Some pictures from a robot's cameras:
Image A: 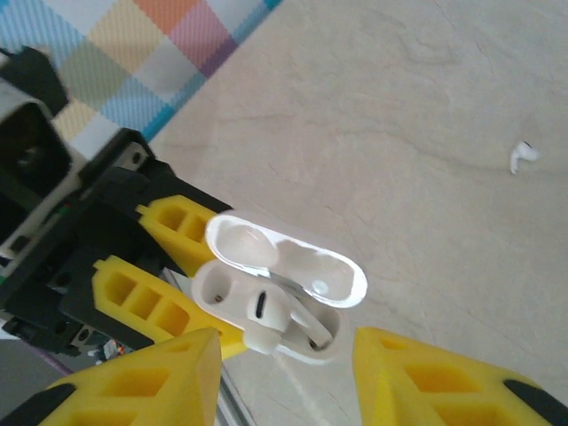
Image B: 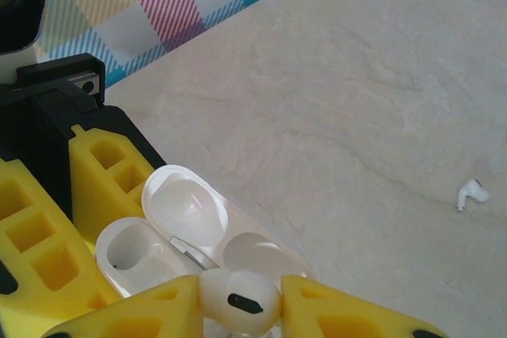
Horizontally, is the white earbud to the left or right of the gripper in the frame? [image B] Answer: right
